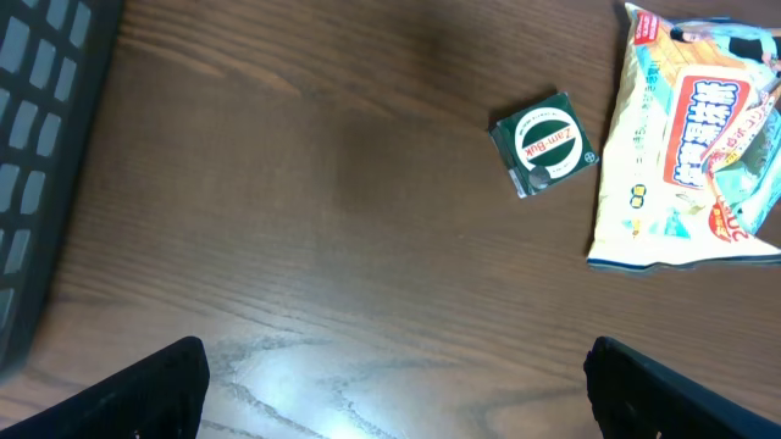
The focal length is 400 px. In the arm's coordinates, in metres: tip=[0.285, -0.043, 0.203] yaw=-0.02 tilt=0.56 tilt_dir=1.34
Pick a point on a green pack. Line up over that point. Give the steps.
Green pack: pixel (543, 145)
Where the gripper would land: (355, 289)
Gap right in the picture ≈ 0.141 m
Gap up in the picture ≈ 0.112 m
Picture right, in the arm's axes = (cos(yaw), sin(yaw)) = (cos(-0.02), sin(-0.02)) = (1.000, -0.020)
Picture up, in the arm's axes = (-sin(yaw), cos(yaw)) = (0.020, 1.000)
Move = gap right × picture right + gap up × picture up = 0.141 × (1.000, -0.020) + 0.112 × (0.020, 1.000) = (0.143, 0.109) m
New position = tip + move = (0.285, -0.043) + (0.143, 0.109) = (0.428, 0.066) m
Distance to move = √(0.143² + 0.109²) = 0.180 m
Lined up before moving (within 0.02 m)? 0.180 ≥ 0.02, so no
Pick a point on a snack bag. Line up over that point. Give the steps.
Snack bag: pixel (690, 189)
Where the gripper would land: (355, 289)
Gap right in the picture ≈ 0.248 m
Gap up in the picture ≈ 0.078 m
Picture right, in the arm's axes = (cos(yaw), sin(yaw)) = (cos(-0.02), sin(-0.02)) = (1.000, -0.020)
Picture up, in the arm's axes = (-sin(yaw), cos(yaw)) = (0.020, 1.000)
Move = gap right × picture right + gap up × picture up = 0.248 × (1.000, -0.020) + 0.078 × (0.020, 1.000) = (0.250, 0.073) m
New position = tip + move = (0.285, -0.043) + (0.250, 0.073) = (0.535, 0.030) m
Distance to move = √(0.250² + 0.073²) = 0.260 m
Lined up before moving (within 0.02 m)? 0.260 ≥ 0.02, so no
